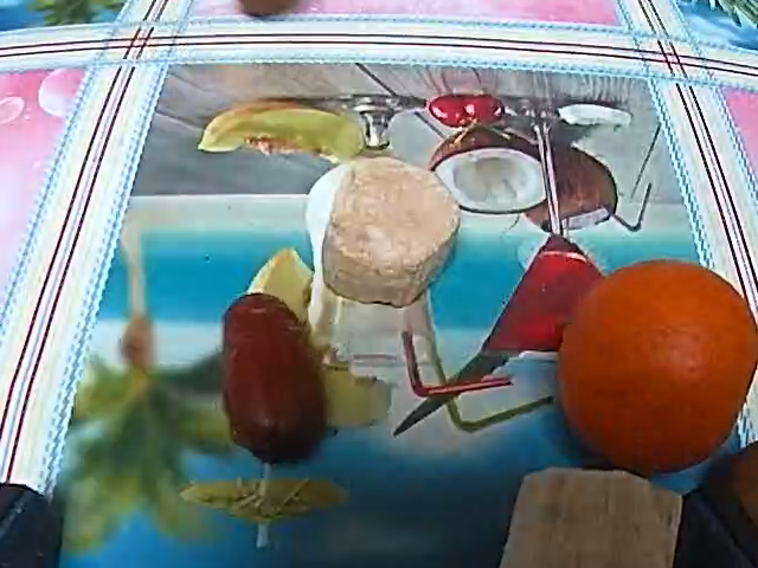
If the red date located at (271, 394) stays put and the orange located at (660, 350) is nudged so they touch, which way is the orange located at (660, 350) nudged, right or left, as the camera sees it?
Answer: Left.
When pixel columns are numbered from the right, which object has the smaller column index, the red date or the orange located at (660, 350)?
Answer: The orange.
